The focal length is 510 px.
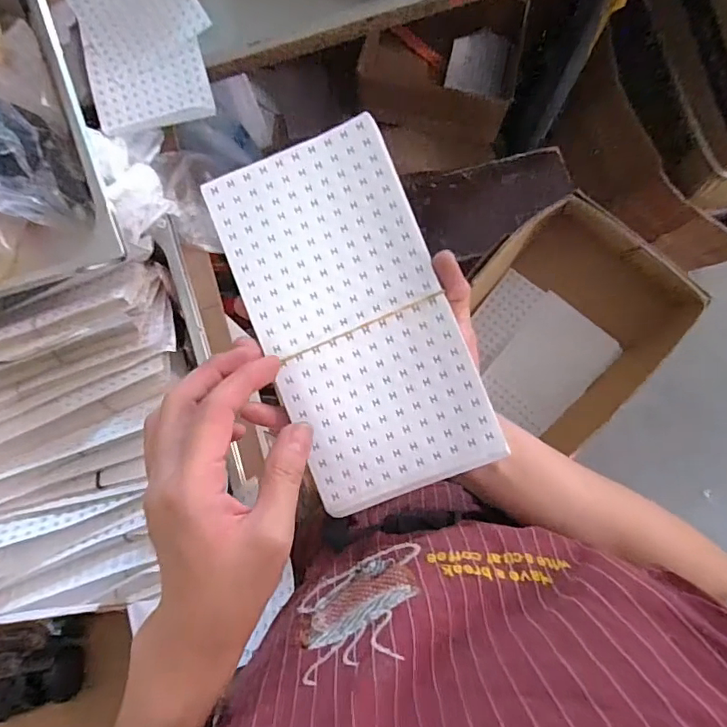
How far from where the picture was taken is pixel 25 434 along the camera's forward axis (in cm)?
48.9

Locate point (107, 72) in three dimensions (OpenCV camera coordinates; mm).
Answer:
(-284, -323, 565)

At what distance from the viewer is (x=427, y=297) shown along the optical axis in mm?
333

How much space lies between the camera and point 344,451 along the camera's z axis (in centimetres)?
33.6

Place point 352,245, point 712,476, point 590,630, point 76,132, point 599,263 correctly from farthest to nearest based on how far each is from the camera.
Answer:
point 712,476, point 599,263, point 76,132, point 352,245, point 590,630

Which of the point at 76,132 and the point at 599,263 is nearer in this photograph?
the point at 76,132

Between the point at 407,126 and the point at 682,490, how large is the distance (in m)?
1.253

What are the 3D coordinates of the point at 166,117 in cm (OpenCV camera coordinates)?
(-22.0, -27.5, 56.8)

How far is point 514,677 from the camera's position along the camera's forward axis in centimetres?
21.0

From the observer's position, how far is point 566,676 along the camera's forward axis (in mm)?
201

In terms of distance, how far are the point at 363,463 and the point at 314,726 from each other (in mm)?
147

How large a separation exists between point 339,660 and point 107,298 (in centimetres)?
38.9

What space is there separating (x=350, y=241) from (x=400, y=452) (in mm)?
145

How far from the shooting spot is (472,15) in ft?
3.506

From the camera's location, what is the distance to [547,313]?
0.728 m

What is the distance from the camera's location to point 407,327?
1.103 ft

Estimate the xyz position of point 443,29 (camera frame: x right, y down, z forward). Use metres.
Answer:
(0.171, -0.717, 1.093)

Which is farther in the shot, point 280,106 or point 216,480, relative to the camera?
point 280,106

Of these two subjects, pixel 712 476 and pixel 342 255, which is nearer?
pixel 342 255

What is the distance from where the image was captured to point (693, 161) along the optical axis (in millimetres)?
866

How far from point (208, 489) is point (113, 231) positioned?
1.060ft

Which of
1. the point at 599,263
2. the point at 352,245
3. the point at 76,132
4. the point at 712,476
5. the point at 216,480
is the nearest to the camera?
the point at 216,480

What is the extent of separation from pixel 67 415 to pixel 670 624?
0.501 metres
